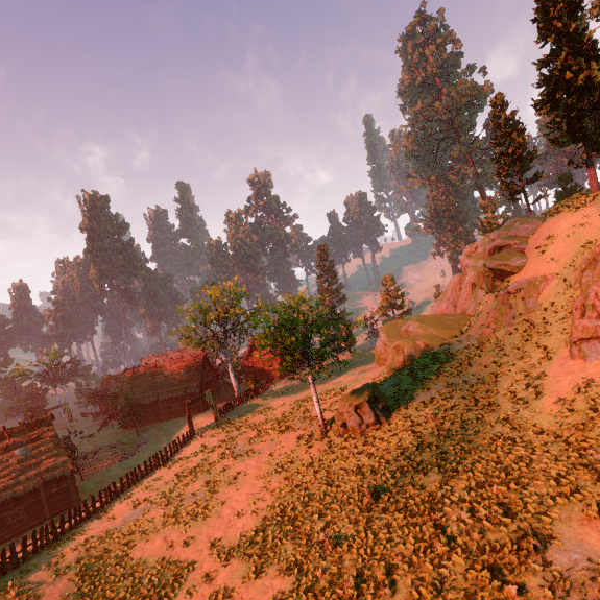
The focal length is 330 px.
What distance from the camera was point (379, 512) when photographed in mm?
14007

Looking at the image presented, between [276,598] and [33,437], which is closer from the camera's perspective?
[276,598]

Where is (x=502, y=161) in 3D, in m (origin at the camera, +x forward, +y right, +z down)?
(39.17, 23.43, -15.97)

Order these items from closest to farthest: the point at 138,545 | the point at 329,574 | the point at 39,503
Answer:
1. the point at 329,574
2. the point at 138,545
3. the point at 39,503

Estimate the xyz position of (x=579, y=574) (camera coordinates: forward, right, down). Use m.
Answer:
(8.58, 7.35, 7.23)

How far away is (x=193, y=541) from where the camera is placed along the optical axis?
1753cm

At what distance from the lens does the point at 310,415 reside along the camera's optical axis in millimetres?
30440

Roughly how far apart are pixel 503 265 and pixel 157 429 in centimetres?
4477

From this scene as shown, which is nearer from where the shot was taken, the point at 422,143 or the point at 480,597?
the point at 480,597

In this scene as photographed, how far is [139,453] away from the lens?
128 feet

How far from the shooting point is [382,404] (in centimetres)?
2224

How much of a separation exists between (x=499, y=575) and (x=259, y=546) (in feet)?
33.7

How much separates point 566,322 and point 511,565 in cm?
1414

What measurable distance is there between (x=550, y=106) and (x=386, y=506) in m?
30.2

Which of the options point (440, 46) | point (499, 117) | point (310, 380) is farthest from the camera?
point (440, 46)

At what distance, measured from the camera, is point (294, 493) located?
60.2 feet

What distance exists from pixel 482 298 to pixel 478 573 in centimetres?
2736

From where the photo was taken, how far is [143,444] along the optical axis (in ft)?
136

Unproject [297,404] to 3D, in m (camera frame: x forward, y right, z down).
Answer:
(36.43, -0.23, 11.56)

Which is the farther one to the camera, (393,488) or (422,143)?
(422,143)

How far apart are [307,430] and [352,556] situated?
14321 mm

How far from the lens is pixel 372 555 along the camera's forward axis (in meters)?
12.0

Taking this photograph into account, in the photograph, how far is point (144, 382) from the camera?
4860 centimetres
